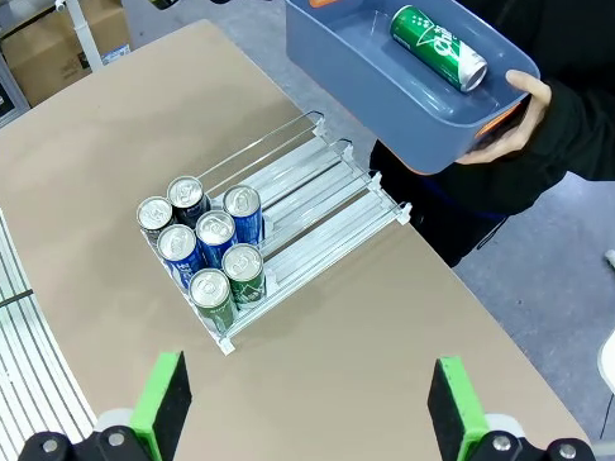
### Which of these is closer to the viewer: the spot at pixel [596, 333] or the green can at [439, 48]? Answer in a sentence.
Of the spot at pixel [596, 333] and the green can at [439, 48], the shallower in depth is the green can at [439, 48].

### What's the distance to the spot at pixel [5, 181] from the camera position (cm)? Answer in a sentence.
In camera coordinates, the spot at pixel [5, 181] has a depth of 76.6 cm.

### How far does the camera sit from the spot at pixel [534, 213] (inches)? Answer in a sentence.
The camera is separated from the spot at pixel [534, 213] by 73.8 in.

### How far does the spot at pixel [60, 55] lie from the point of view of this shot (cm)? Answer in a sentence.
The depth of the spot at pixel [60, 55] is 170.8 cm.

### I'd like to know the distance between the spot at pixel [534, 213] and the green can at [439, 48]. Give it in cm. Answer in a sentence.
The vector from the spot at pixel [534, 213] to the green can at [439, 48] has a length of 161.0 cm.

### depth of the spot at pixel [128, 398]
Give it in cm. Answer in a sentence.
The spot at pixel [128, 398] sits 61.3 cm from the camera.

